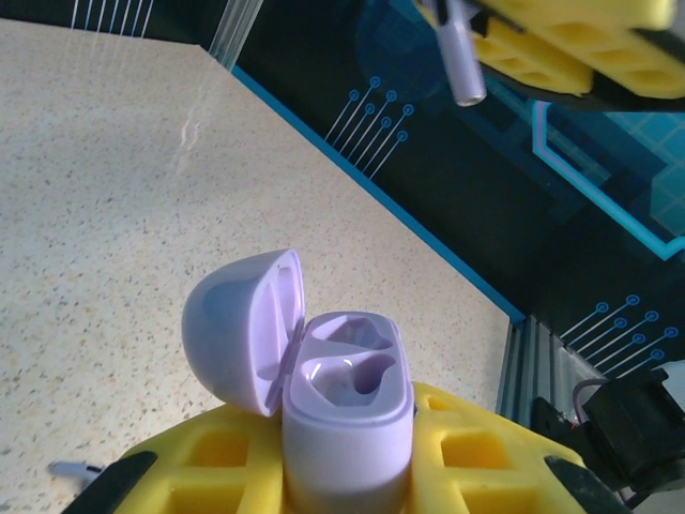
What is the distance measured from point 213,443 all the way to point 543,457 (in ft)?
0.170

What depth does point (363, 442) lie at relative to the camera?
5.6cm

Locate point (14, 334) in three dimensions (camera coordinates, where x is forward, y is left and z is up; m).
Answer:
(0.250, 0.199, -0.047)

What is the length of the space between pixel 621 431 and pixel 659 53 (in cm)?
39.0

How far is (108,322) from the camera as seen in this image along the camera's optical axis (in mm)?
288

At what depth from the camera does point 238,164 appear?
0.526m

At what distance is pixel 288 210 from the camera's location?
0.517 m

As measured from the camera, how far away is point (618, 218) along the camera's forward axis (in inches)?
24.03

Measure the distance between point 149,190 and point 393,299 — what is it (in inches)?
11.62

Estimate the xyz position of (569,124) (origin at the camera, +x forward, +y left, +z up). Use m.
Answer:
(0.597, -0.329, 0.190)

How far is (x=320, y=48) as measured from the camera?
713mm

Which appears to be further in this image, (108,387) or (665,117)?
(665,117)

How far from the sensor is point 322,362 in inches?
2.80

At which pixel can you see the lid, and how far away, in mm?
[241,327], 61 mm

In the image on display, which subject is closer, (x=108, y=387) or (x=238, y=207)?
(x=108, y=387)

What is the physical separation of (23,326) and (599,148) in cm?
68.8

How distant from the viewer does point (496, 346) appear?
566mm

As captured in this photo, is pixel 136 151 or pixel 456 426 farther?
pixel 136 151
